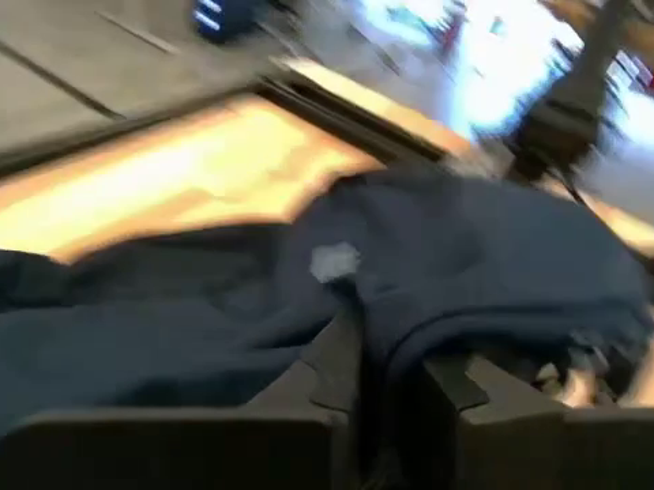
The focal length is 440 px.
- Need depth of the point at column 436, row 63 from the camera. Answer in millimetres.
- 3812 mm
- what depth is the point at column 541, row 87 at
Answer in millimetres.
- 430 mm
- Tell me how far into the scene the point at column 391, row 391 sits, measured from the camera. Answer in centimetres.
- 8.1 cm
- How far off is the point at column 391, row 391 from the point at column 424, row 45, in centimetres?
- 446.9 cm
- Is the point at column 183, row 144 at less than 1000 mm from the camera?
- Yep
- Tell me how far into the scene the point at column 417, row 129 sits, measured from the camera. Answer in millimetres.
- 651 mm
